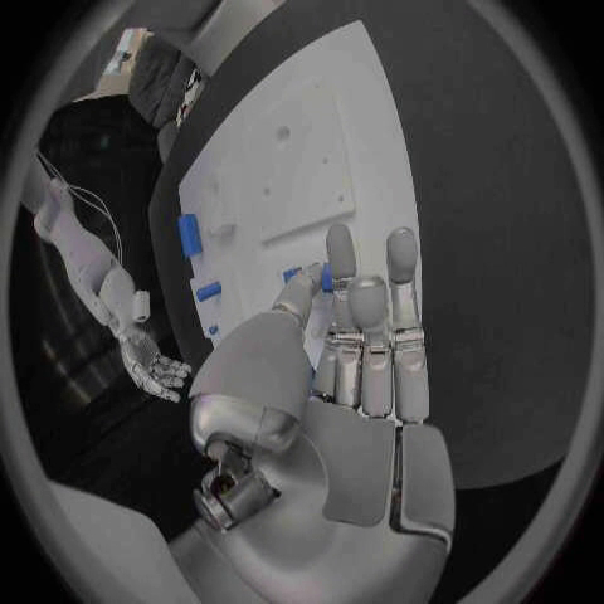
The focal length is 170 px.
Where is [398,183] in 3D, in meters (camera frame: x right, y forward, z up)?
(0.076, 0.114, 0.078)

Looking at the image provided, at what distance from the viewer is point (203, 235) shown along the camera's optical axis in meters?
0.27

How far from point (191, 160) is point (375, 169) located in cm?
33.3

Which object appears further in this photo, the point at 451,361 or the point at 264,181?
the point at 264,181

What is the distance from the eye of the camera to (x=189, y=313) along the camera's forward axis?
42.6cm

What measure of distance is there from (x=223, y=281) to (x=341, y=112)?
23.3 cm

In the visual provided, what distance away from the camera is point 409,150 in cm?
10.4

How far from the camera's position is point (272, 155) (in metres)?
0.16

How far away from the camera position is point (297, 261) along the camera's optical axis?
0.574 ft

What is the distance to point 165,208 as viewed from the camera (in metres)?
0.37

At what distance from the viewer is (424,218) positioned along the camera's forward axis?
0.12 meters

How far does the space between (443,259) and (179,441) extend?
1205mm

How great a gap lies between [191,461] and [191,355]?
1.793 ft

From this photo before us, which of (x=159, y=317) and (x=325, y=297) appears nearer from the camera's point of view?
(x=325, y=297)

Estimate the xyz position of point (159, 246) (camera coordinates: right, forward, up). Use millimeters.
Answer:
(-510, 469, 165)

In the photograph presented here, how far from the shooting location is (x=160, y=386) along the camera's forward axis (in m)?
0.26

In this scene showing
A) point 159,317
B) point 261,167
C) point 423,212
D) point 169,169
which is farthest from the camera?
point 159,317

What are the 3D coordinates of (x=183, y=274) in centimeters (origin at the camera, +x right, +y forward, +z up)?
(-31.4, 38.3, 6.2)

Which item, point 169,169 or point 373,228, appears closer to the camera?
point 373,228

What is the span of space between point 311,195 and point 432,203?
0.11 meters

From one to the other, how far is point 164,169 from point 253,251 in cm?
42.9

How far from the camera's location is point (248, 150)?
0.563 ft

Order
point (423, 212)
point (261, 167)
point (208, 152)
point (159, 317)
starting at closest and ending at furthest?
point (423, 212) → point (261, 167) → point (208, 152) → point (159, 317)
